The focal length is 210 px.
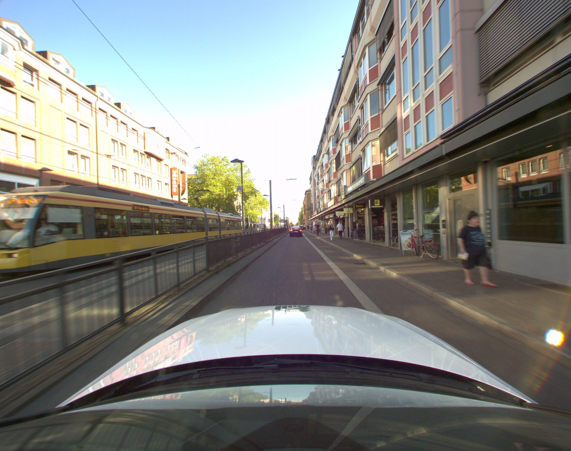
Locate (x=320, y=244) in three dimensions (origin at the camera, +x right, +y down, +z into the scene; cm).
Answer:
(281, 181, 1934)

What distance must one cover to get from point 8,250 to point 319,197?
141 ft

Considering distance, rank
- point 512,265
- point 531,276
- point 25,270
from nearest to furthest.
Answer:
point 531,276
point 512,265
point 25,270

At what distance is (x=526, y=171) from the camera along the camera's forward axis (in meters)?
5.82

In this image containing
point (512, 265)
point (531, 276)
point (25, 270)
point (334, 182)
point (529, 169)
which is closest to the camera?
point (531, 276)

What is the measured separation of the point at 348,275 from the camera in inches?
261

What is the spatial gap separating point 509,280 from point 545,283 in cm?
55

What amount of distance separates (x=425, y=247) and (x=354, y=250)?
4.83 metres

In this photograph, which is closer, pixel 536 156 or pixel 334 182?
pixel 536 156

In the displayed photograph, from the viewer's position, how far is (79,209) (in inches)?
326

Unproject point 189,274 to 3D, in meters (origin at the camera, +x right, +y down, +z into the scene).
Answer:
(-2.48, 1.23, 5.28)

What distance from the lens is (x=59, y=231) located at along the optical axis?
798cm

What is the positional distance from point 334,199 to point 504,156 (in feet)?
71.0

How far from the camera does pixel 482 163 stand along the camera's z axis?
19.2 feet

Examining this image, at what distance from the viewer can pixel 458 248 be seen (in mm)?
4851

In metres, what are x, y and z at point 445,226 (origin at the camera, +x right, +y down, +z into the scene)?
(5.48, 0.07, 7.50)

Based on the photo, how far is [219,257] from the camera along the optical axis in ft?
22.4

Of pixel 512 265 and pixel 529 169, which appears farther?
pixel 529 169

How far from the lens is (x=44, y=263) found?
7.12 metres

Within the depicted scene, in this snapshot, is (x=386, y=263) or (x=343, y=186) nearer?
(x=386, y=263)

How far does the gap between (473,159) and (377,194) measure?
6.12 meters

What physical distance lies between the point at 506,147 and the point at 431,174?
98.6 inches

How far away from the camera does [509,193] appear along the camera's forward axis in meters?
5.73
